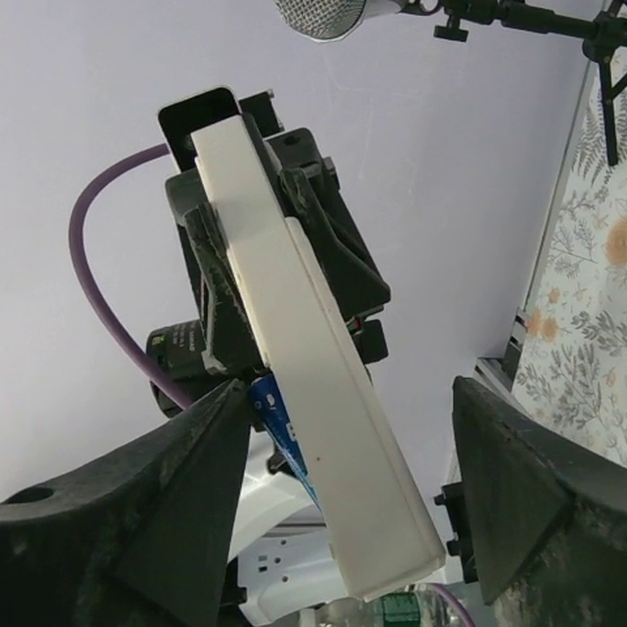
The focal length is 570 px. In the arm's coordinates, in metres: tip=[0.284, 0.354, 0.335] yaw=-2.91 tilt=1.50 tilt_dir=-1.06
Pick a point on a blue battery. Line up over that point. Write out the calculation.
Blue battery: at (274, 421)
Spot straight below the gripper: (351, 389)
Error right in the picture ≈ -0.007 m
Error up in the picture ≈ -0.009 m
Picture right, in the arm's axes = (cos(yaw), sin(yaw)) = (cos(-2.91), sin(-2.91)) = (-0.973, -0.230)
Picture up, in the arm's axes = (-sin(yaw), cos(yaw)) = (0.230, -0.973)
Move = error right × picture right + error up × picture up = -0.007 × (-0.973, -0.230) + (-0.009) × (0.230, -0.973) = (0.005, 0.010) m
New position = tip + move = (0.284, 0.354) + (0.005, 0.010) = (0.289, 0.364) m
Length of the move = √(0.005² + 0.010²) = 0.011 m
Lined up before moving (within 0.02 m)? 0.011 < 0.02, so yes
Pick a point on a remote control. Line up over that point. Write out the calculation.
Remote control: at (302, 359)
Spot straight below the gripper: (351, 389)
Error right in the picture ≈ 0.008 m (as if seen from straight overhead; perspective puts the point's pixel left of the landing spot)
Error up in the picture ≈ 0.004 m
Picture right, in the arm's axes = (cos(yaw), sin(yaw)) = (cos(-2.91), sin(-2.91)) = (-0.973, -0.230)
Picture up, in the arm's axes = (-sin(yaw), cos(yaw)) = (0.230, -0.973)
Move = error right × picture right + error up × picture up = 0.008 × (-0.973, -0.230) + 0.004 × (0.230, -0.973) = (-0.007, -0.006) m
New position = tip + move = (0.284, 0.354) + (-0.007, -0.006) = (0.277, 0.348) m
Length of the move = √((-0.007)² + (-0.006)²) = 0.009 m
Lined up before moving (within 0.02 m)? 0.009 < 0.02, so yes
